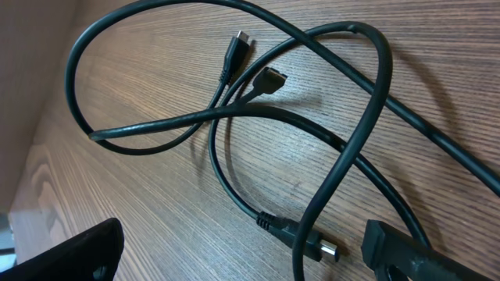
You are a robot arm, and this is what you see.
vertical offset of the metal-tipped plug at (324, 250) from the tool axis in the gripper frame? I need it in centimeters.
Down 4.2 centimetres.
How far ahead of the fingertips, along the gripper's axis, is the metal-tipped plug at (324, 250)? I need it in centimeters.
3.0 centimetres.
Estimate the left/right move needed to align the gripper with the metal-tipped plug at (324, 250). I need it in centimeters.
Right 4.2 centimetres.
